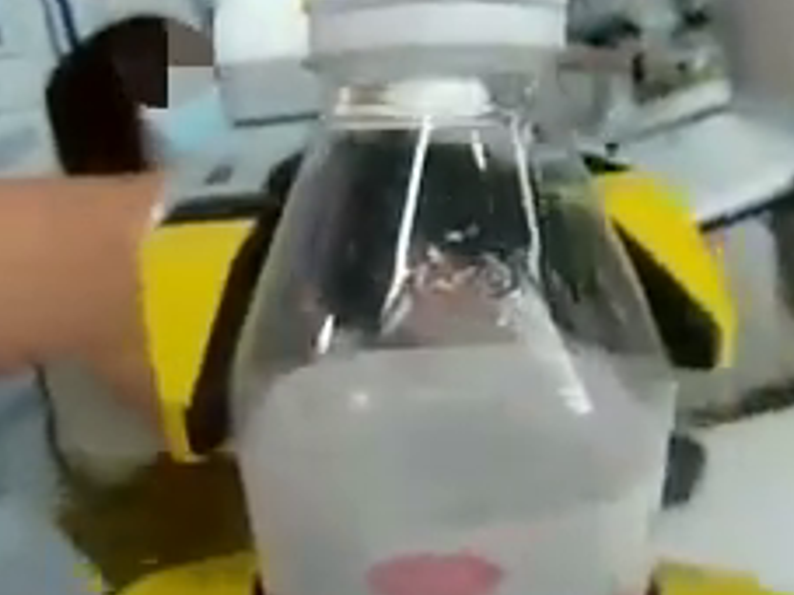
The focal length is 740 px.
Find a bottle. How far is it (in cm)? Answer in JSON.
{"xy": [456, 393], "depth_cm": 7.3}
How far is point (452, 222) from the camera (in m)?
0.078
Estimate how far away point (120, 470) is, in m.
0.718
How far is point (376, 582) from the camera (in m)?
0.075
